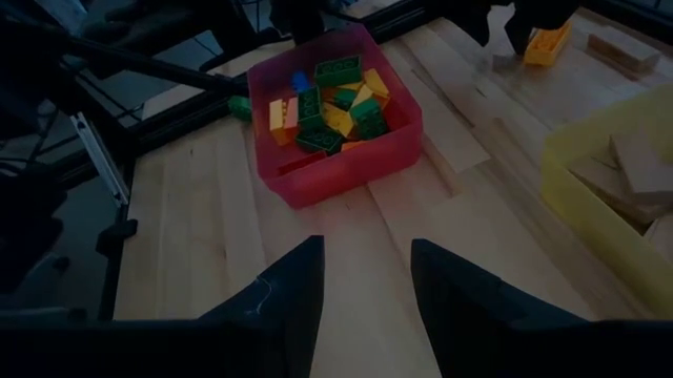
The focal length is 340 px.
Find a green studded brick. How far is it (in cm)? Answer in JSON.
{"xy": [340, 71], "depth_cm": 46.2}
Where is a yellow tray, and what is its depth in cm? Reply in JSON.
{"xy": [625, 251], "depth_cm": 24.6}
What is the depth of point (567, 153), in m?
0.31
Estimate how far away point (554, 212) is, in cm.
31.4
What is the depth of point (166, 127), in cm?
58.5
